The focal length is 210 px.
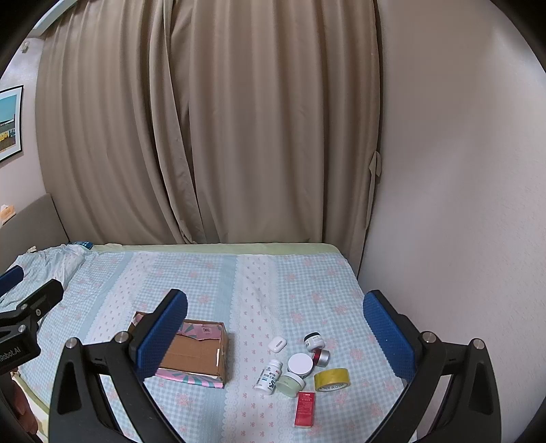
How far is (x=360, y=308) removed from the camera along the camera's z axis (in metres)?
0.673

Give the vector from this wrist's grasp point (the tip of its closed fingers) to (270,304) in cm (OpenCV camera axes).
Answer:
(-1.1, 21.3, 57.6)

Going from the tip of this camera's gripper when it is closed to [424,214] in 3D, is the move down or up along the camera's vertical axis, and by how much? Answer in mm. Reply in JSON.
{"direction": "up", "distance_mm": 99}

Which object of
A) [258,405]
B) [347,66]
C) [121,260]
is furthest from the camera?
[121,260]

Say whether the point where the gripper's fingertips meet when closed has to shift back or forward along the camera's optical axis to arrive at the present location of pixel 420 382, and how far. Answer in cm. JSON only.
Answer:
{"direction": "back", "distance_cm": 8.6}

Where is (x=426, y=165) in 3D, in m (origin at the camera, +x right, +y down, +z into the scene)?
(0.496, -0.219, 0.521)

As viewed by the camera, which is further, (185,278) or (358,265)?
(358,265)

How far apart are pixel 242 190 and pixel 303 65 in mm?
611

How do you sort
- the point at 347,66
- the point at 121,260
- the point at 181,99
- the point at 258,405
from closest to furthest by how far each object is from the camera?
the point at 258,405 → the point at 347,66 → the point at 181,99 → the point at 121,260

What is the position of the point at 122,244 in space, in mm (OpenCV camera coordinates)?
(-890, 68, 1001)

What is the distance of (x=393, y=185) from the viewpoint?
739mm

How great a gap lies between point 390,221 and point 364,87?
58.7cm

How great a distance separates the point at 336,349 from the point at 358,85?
101.0cm

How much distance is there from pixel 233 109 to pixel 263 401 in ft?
3.261

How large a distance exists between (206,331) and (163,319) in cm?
55.2

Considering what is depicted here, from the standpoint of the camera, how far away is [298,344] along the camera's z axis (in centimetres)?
56.8

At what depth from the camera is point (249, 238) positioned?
1023mm

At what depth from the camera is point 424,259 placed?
56.0 centimetres

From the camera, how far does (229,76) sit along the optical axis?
2.132 ft

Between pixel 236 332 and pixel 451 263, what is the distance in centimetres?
68.5

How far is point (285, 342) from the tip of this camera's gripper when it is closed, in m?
0.524

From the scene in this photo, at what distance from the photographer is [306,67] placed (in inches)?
25.33

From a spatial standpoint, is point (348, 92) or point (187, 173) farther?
point (187, 173)

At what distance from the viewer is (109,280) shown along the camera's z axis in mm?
733

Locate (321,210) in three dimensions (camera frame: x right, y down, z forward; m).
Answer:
(0.231, -0.107, 0.992)

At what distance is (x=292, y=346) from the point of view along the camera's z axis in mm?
562
